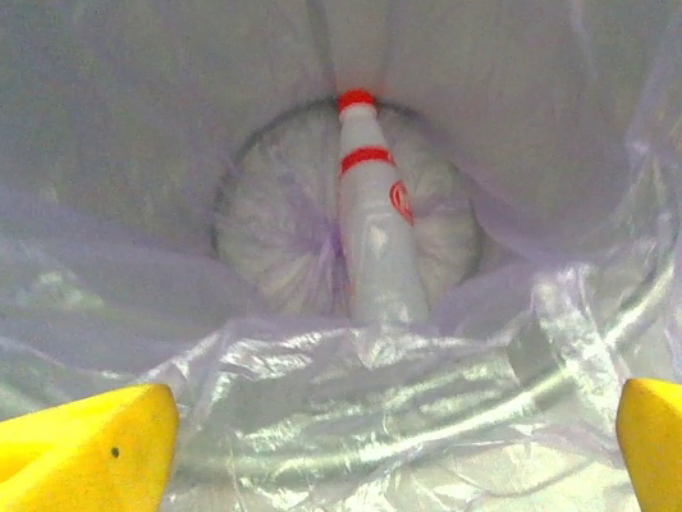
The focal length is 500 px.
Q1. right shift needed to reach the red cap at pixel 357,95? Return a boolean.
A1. False

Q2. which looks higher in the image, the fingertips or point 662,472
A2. The fingertips

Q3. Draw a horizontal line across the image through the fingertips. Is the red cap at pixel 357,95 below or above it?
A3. Above

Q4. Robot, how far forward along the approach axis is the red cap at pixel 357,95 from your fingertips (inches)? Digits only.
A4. 13.6

